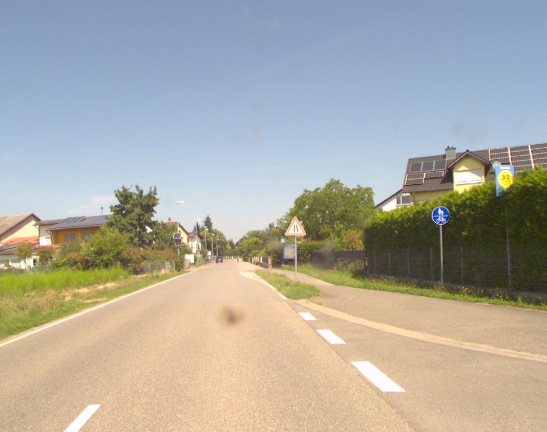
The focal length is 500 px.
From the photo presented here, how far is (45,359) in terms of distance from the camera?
7265 millimetres

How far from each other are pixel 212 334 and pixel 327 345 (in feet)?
7.55

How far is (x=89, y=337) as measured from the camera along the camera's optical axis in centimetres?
931

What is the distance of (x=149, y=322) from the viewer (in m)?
11.1

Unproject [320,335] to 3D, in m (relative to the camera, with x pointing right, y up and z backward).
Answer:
(0.81, -2.20, -9.25)

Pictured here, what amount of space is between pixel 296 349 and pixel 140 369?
8.48 feet

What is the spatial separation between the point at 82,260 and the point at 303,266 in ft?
68.2

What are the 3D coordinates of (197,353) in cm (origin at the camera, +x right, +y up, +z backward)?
(-122, -211, -753)

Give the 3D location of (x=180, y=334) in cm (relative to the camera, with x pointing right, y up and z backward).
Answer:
(-184, -226, -933)

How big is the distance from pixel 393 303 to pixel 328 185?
45725mm

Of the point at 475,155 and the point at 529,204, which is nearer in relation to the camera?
the point at 529,204

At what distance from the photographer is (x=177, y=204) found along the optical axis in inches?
2098

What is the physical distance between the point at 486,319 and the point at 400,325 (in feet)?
6.06

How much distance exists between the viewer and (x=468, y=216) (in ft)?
53.3

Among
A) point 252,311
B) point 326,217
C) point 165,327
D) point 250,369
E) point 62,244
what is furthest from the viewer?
point 62,244

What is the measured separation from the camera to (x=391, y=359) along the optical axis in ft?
23.4

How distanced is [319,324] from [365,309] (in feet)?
9.09

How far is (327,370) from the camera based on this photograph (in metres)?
6.49

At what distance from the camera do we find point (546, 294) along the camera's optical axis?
12859mm

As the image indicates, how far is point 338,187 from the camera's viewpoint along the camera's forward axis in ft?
193

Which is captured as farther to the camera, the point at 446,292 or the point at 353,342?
the point at 446,292

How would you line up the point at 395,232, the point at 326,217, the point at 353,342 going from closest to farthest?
the point at 353,342
the point at 395,232
the point at 326,217

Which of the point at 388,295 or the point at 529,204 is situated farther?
the point at 388,295
